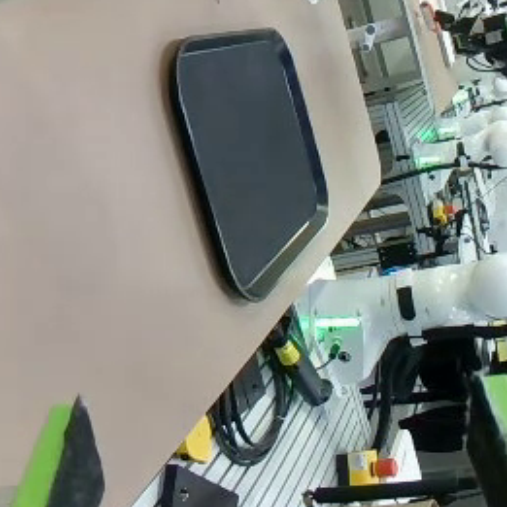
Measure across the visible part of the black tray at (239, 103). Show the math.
Actual span ≈ 25.8 cm
Edges: (219, 36), (285, 266)
Span in pixels = √((285 - 219)² + (266 - 36)²) = 239 px
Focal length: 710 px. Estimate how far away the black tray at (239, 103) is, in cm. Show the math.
Distance from the camera = focal length × actual span / span in pixels = 710 × 25.8 / 239 = 76.6 cm
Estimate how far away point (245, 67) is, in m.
0.786
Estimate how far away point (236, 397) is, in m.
0.879
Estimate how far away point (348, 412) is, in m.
1.282
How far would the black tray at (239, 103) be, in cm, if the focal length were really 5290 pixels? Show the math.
Distance from the camera = focal length × actual span / span in pixels = 5290 × 25.8 / 239 = 571.1 cm
